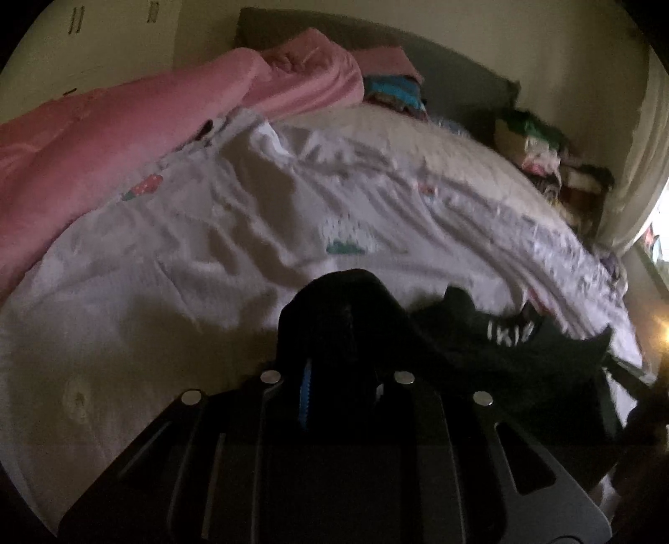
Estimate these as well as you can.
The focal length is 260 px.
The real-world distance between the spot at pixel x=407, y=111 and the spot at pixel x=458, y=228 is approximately 1230 mm.
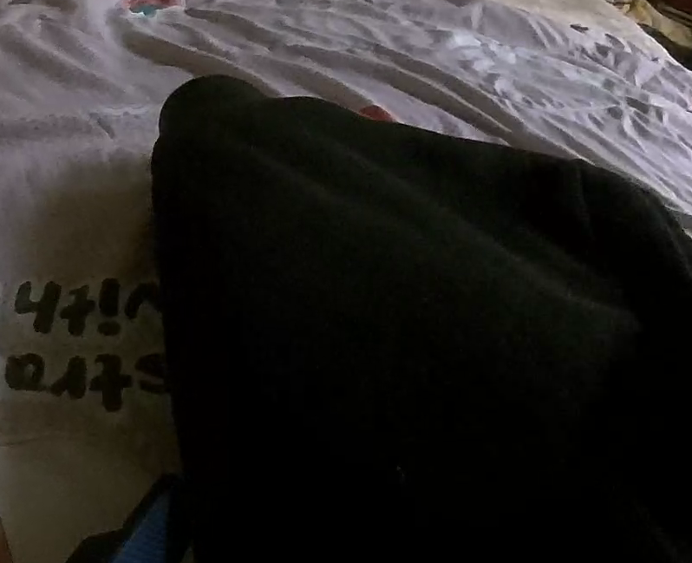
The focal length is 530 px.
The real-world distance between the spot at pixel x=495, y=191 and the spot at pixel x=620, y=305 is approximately 65 mm.
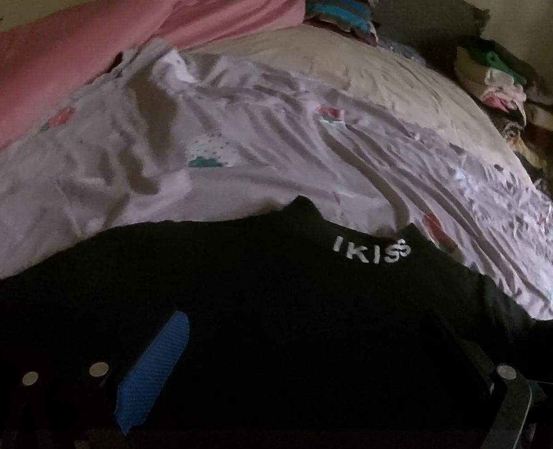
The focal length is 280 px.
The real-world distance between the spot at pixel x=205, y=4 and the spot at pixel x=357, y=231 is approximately 808 mm.
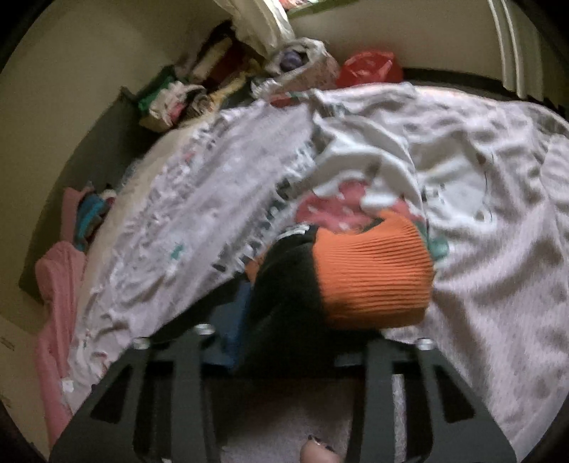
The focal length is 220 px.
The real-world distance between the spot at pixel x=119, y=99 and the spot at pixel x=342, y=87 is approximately 1789 mm.
